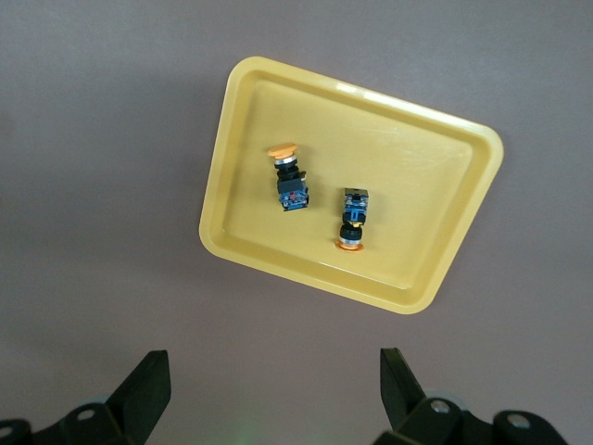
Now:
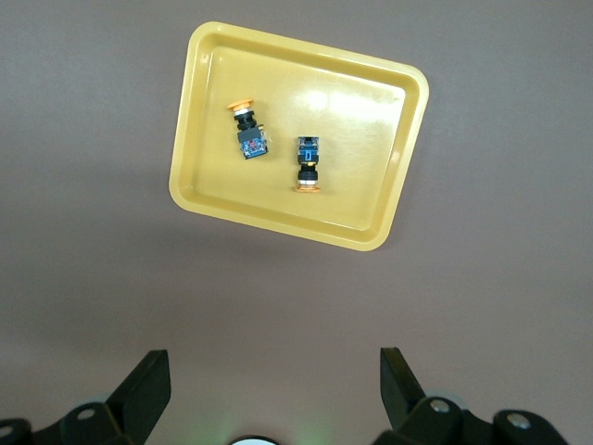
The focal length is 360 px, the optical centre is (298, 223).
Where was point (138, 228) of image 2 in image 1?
[164, 264]
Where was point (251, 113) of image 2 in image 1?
[294, 162]
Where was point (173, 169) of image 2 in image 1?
[204, 213]
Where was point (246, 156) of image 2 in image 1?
[285, 207]
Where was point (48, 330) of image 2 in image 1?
[72, 348]
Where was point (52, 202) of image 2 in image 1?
[75, 229]
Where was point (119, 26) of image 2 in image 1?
[150, 49]
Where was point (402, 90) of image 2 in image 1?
[470, 147]
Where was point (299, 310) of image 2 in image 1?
[327, 358]
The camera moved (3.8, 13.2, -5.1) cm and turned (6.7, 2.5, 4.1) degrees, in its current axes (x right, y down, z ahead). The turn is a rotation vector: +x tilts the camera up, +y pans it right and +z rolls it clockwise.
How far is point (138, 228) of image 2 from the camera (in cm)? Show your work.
Match in image 1: (164, 264)
Lens distortion: small
Without the rotation = (164, 264) rotated by (-6.7, -2.5, -4.1) degrees = (148, 319)
Shift in y = 319 - 228 = 91 px
Pixels from centre = 319 - 223 = 96 px
Depth = (focal length * move down - pixels from centre * move ahead) / shift = (360 * 13.2 - 96 * (-5.1)) / 91 = (4752 - (-489.6)) / 91 = 5241.6 / 91 = 57.6 cm
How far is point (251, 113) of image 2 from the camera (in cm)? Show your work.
Match in image 1: (294, 162)
Lens distortion: small
Without the rotation = (294, 162) rotated by (-6.7, -2.5, -4.1) degrees = (276, 206)
Shift in y = 206 - 113 = 93 px
Pixels from centre = 206 - 223 = -17 px
Depth = (focal length * move down - pixels from centre * move ahead) / shift = (360 * 13.2 - (-17) * (-5.1)) / 93 = (4752 - 86.7) / 93 = 4665.3 / 93 = 50.2 cm
